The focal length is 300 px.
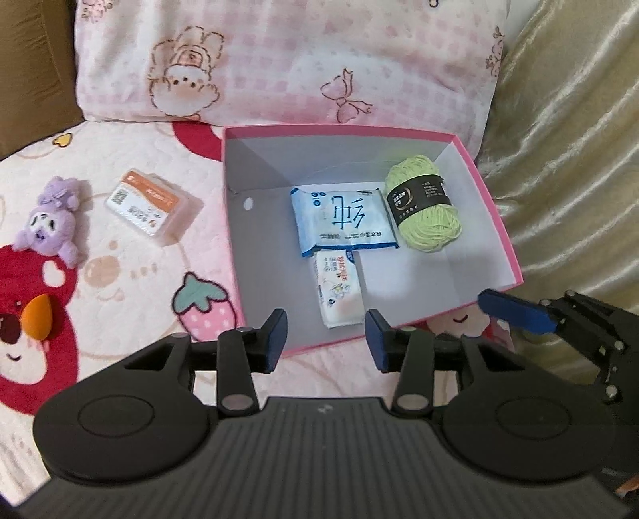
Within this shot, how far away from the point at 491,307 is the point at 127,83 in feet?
1.50

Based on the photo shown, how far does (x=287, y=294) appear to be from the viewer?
314 millimetres

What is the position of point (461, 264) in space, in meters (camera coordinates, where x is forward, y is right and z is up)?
(0.360, 0.181, -0.025)

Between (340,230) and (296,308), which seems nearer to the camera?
(296,308)

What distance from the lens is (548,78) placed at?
0.45 m

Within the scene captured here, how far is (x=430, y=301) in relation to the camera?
0.35m

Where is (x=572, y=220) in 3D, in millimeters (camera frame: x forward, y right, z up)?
(446, 507, 52)

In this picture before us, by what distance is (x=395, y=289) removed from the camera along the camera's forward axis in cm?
34.9

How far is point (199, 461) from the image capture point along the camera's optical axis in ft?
0.13

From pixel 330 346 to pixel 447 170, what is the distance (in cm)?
26.7

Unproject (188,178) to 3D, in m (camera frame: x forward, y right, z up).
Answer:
(0.335, -0.165, 0.083)

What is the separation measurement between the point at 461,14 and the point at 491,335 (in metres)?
0.44

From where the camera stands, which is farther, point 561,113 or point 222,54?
point 561,113

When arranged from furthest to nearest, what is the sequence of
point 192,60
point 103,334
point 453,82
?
1. point 453,82
2. point 192,60
3. point 103,334

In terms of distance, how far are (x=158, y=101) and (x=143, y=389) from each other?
0.38 m

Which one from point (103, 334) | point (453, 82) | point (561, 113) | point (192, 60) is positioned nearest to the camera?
point (103, 334)

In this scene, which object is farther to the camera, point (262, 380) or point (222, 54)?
point (222, 54)

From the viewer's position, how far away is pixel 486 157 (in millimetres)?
688

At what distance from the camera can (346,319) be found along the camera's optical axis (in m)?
0.30

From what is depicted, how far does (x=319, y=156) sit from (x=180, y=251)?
18.7cm

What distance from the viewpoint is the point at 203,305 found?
0.944 feet

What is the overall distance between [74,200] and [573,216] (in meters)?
0.82

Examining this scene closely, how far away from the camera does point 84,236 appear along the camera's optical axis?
0.891 ft
